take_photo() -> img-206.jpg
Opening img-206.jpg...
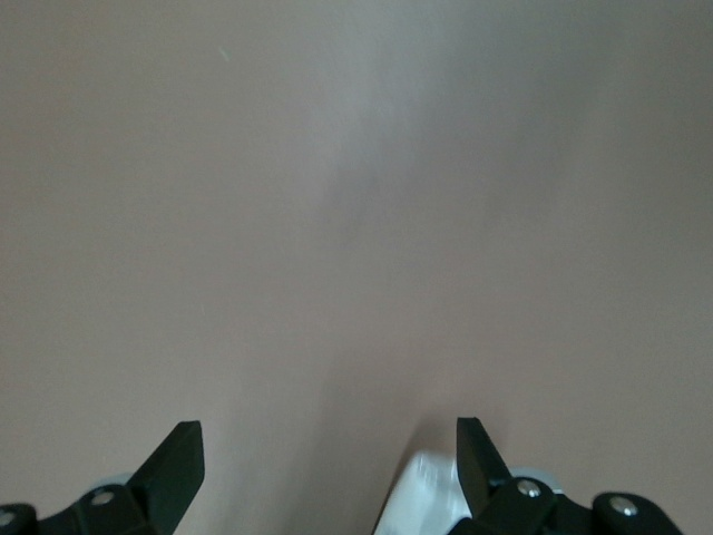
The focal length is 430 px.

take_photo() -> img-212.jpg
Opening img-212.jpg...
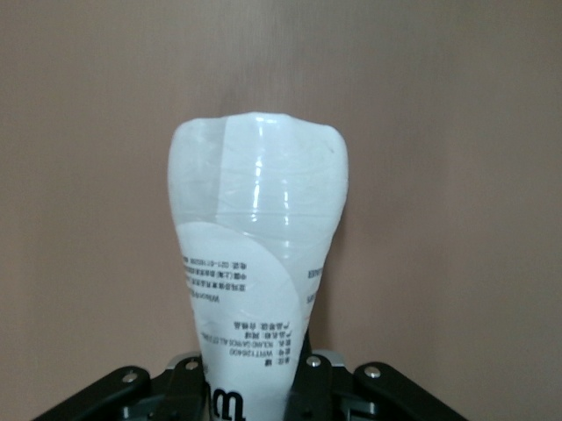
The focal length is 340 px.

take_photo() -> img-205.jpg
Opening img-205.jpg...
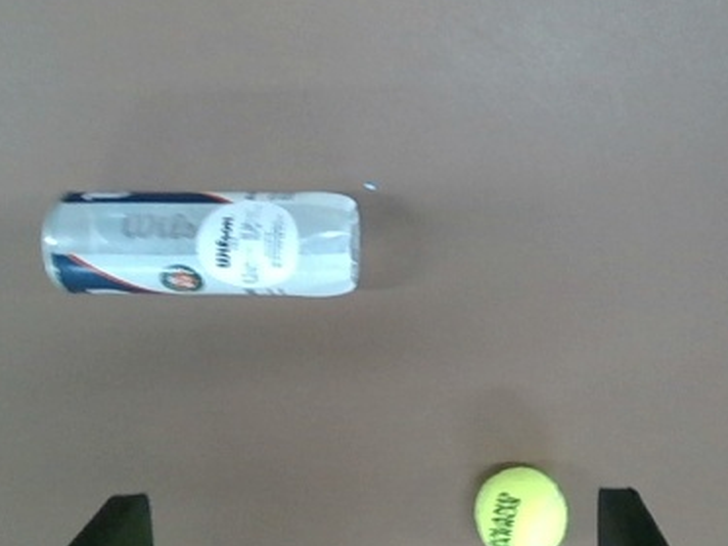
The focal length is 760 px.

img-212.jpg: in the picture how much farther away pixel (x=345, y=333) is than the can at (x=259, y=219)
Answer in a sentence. Pixel (x=345, y=333) is 9.5 cm farther back.
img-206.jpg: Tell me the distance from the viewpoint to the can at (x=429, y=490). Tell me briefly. Depth: 31.1 cm.
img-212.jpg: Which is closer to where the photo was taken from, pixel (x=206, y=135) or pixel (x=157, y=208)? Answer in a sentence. Pretty sure it's pixel (x=206, y=135).
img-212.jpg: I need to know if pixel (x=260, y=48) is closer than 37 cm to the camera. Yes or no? Yes
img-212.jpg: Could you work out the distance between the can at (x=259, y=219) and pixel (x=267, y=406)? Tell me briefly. 5.9 cm
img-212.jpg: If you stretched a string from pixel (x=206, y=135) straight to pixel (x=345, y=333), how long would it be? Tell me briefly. approx 14.6 cm
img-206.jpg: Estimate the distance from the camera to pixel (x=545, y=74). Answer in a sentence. That's 32.7 cm.
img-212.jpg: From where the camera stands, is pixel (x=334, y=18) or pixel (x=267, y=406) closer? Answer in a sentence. Pixel (x=267, y=406) sits closer.
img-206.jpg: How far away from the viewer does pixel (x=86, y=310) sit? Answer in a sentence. Its depth is about 31.8 cm.
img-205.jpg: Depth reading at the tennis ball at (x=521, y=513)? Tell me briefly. Maybe 55.7 cm.
